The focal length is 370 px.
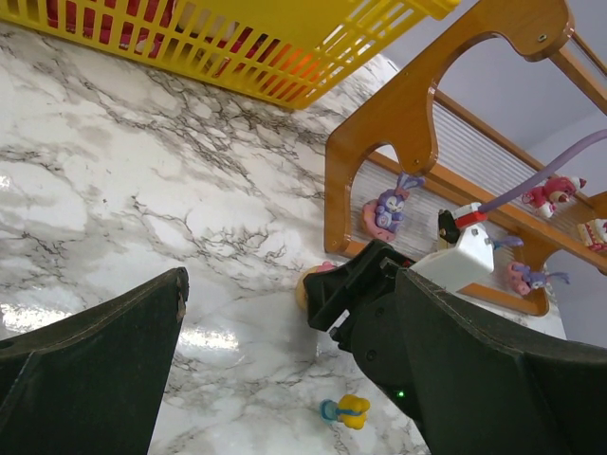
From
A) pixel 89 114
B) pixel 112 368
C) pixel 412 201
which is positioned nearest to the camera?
pixel 112 368

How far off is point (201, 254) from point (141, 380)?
27.3 cm

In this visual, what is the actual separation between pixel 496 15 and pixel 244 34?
0.802 feet

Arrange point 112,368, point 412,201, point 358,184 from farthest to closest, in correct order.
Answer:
point 412,201 > point 358,184 > point 112,368

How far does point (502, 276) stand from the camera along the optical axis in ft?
2.277

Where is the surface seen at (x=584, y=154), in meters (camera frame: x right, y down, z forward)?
(0.670, -0.188, 0.882)

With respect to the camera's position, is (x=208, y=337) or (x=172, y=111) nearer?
(x=208, y=337)

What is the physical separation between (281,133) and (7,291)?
0.345m

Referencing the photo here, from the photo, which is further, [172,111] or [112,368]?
[172,111]

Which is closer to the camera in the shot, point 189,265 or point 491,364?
point 491,364

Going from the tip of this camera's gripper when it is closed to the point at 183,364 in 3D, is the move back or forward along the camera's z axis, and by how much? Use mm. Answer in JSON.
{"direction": "forward", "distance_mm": 180}

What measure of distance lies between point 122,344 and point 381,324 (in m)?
0.152

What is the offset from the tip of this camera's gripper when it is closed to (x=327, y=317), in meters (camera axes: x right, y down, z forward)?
(0.026, 0.057, 0.183)

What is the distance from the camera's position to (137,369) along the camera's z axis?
0.352 feet

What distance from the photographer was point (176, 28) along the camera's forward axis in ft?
1.225

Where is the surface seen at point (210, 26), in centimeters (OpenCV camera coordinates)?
(-9.5, -20.4, 36.4)

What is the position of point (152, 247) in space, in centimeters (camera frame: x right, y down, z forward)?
(-14.5, 1.5, 35.0)

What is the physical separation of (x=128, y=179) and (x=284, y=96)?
231 mm

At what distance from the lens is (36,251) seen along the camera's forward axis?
11.68 inches

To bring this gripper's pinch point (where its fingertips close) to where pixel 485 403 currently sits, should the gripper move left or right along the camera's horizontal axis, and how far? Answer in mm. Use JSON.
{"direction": "right", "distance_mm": 44}

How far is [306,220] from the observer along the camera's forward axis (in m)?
0.472

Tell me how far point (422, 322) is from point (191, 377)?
0.273 metres

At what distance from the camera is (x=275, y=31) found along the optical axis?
0.380 m

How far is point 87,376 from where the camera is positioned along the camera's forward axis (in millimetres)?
84

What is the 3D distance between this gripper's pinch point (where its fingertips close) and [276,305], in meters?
0.263

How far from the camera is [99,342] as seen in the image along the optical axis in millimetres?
88

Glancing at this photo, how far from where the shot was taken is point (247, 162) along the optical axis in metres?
0.451
